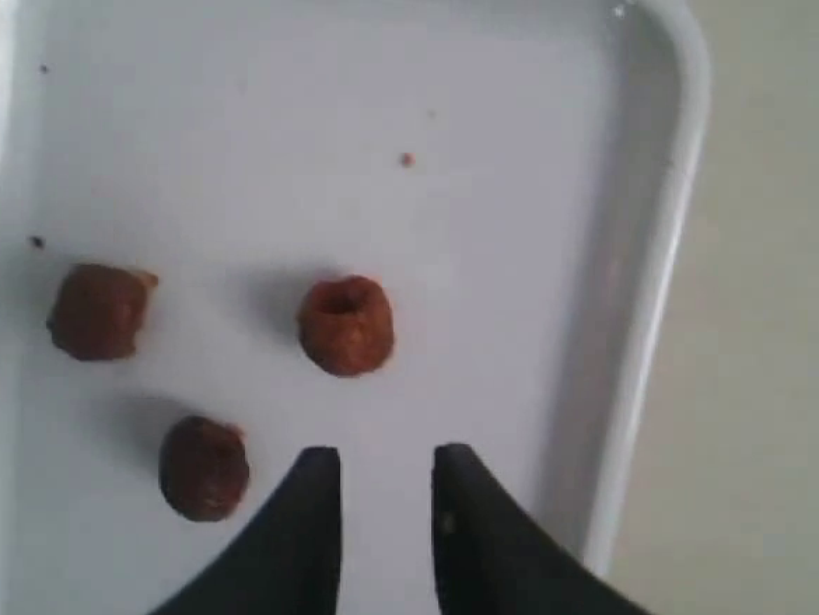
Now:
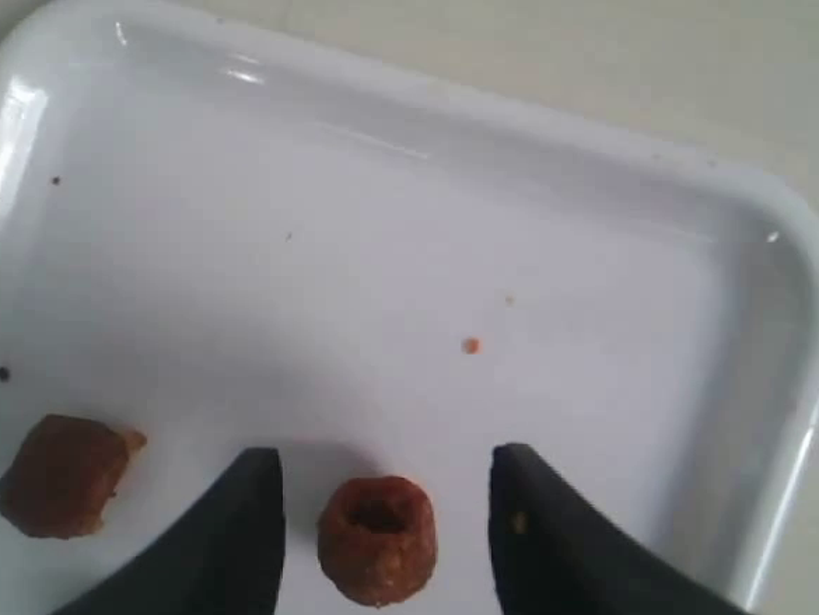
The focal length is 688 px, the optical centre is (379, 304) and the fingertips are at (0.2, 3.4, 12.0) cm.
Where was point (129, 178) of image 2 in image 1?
[102, 57]
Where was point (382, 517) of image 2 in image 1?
[346, 306]
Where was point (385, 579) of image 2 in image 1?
[351, 349]
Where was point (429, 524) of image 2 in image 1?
[383, 306]
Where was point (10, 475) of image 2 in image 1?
[54, 312]
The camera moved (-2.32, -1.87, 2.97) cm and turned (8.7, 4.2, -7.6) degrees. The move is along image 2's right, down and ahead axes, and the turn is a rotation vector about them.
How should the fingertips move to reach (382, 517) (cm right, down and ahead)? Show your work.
In image 1: (346, 306)
Lens distortion: small
Without the rotation = (346, 306) rotated by (-8.7, -4.2, 7.6) degrees = (288, 404)
Disparity in y = 404 − 517 = -113 px
Pixels from centre = 404 − 304 = 100 px
Depth = (focal length × move down − pixels from centre × move ahead) ÷ disparity = (688 × (-1.87) − 100 × 2.97) ÷ (-113) = (-1286.56 − 297) ÷ (-113) = -1583.56 ÷ (-113) = 14.0 cm
Right of the camera = (x − centre x) × depth ÷ focal length = (382 − 379) × 14.0 ÷ 688 = 0.1 cm
Down from the camera = (y − centre y) × depth ÷ focal length = (517 − 304) × 14.0 ÷ 688 = 4.3 cm
Offset = (right, down, depth) − fingertips = (0.1, 4.3, 14.0) − (0.2, 3.4, 12.0) = (-0.1, 0.9, 2.0) cm
Would closing now pinch that exact spot? no
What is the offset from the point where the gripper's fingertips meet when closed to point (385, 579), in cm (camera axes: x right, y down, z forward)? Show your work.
In image 1: (351, 349)
Lens distortion: small
Without the rotation = (351, 349) rotated by (-8.7, -4.2, 7.6) degrees = (286, 448)
Disparity in y = 448 − 579 = -131 px
Pixels from centre = 448 − 304 = 144 px
Depth = (focal length × move down − pixels from centre × move ahead) ÷ disparity = (688 × (-1.87) − 144 × 2.97) ÷ (-131) = (-1286.56 − 427.68) ÷ (-131) = -1714.24 ÷ (-131) = 13.1 cm
Right of the camera = (x − centre x) × depth ÷ focal length = (385 − 379) × 13.1 ÷ 688 = 0.1 cm
Down from the camera = (y − centre y) × depth ÷ focal length = (579 − 304) × 13.1 ÷ 688 = 5.2 cm
Offset = (right, down, depth) − fingertips = (0.1, 5.2, 13.1) − (0.2, 3.4, 12.0) = (-0.1, 1.8, 1.1) cm
Would closing now pinch that exact spot? no
